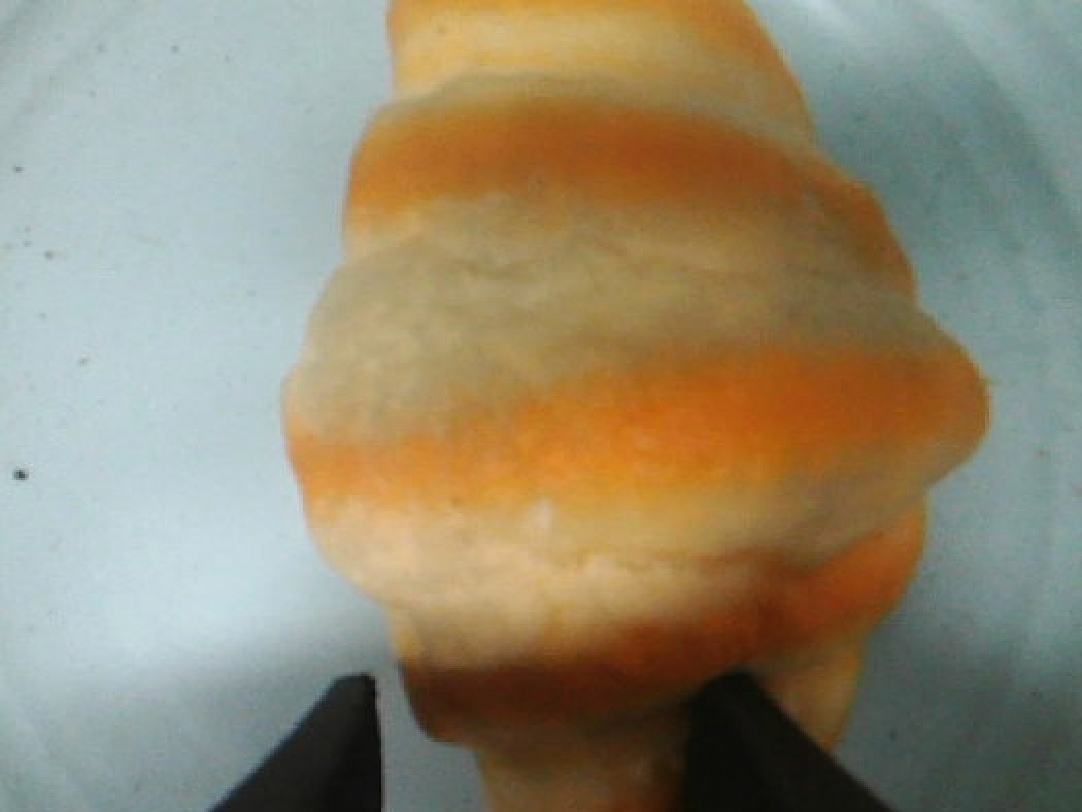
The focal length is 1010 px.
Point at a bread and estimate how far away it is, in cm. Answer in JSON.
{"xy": [629, 407], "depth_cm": 9.7}
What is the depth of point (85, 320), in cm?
15.0
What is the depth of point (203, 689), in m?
0.142
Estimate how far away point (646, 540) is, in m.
0.100
